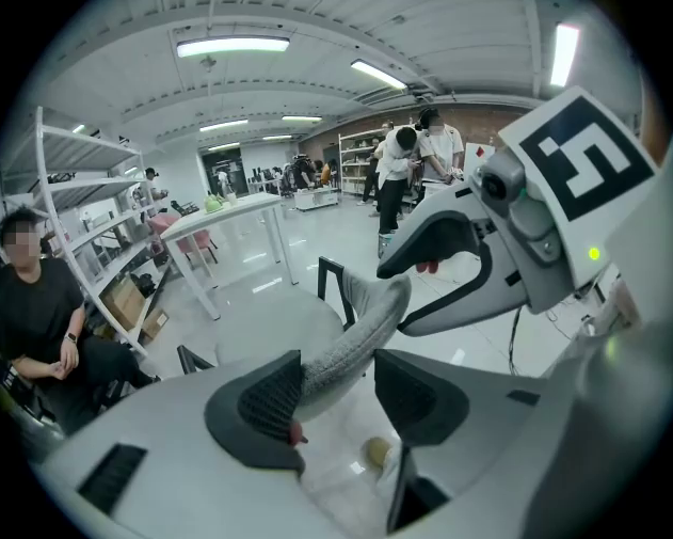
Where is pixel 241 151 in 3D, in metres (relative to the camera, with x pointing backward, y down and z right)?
(-4.812, -4.574, -3.656)

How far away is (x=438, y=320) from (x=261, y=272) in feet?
5.839

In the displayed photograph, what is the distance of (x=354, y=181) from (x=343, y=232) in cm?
327.8

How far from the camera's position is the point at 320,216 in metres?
3.222

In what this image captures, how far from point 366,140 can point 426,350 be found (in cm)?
525.9

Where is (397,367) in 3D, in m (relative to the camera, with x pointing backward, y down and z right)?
(-0.068, 0.048, 0.029)

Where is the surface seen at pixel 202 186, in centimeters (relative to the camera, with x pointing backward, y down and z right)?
(-396.4, -271.8, -437.3)

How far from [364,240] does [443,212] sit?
6.848ft

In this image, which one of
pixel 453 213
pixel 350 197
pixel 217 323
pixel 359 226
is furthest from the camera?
pixel 350 197

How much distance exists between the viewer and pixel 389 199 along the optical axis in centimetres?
187.2

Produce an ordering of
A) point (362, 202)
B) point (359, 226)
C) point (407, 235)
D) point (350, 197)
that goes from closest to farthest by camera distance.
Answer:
point (407, 235)
point (359, 226)
point (362, 202)
point (350, 197)

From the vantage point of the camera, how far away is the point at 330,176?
4.122 m

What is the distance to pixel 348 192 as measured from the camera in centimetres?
526.3

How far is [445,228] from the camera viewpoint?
0.118 meters

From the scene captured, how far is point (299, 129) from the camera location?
5.029 m

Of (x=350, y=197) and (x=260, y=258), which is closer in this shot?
(x=260, y=258)

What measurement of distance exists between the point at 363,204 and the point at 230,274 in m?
3.379

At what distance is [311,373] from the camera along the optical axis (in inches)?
3.38

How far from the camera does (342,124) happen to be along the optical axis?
4179 mm

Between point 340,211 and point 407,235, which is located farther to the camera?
point 340,211

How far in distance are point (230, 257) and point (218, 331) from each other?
4.321 ft

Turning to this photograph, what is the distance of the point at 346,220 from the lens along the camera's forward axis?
2.906 meters

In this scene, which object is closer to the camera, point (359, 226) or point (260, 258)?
point (260, 258)
